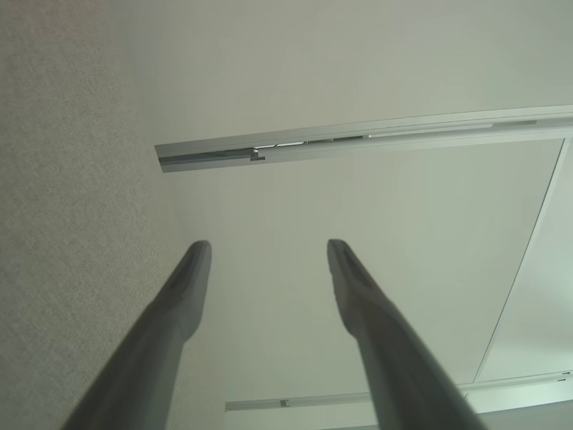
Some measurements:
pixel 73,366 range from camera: 17.6 cm.
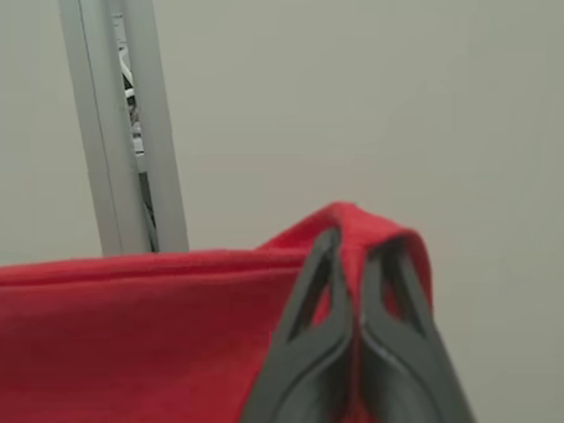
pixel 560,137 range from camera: 43.1 cm.
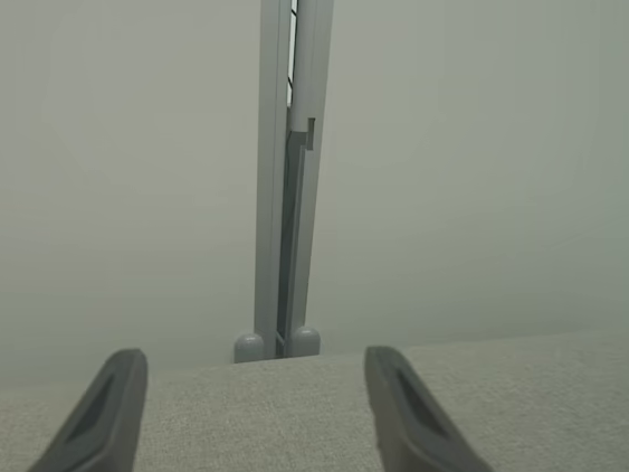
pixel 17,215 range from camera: 57.2 cm.
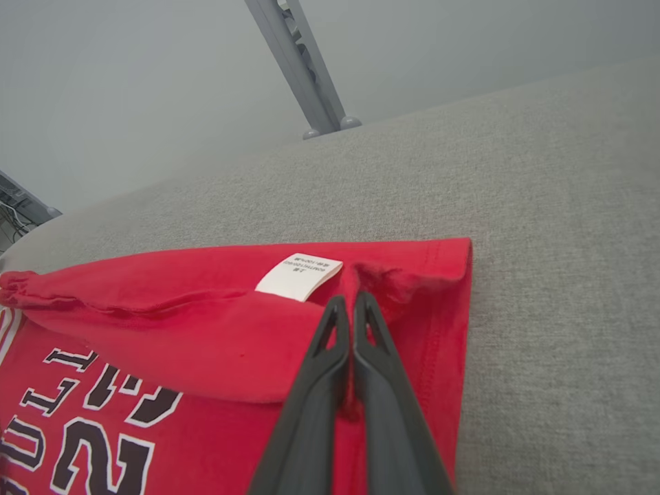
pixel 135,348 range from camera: 17.0 cm.
